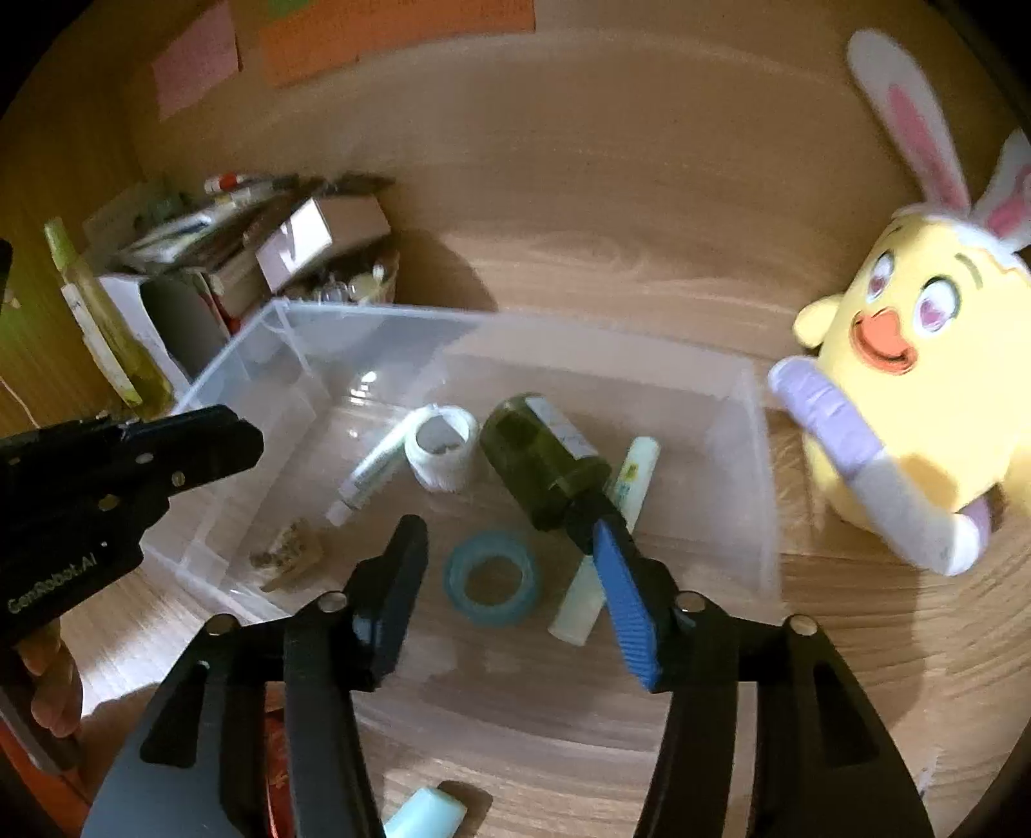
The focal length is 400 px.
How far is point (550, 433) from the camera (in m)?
0.17
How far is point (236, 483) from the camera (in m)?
0.19
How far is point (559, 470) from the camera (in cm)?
15.5
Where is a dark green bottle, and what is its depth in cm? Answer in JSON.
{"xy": [539, 452], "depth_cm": 16.2}
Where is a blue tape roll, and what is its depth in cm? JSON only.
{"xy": [481, 548], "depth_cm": 16.1}
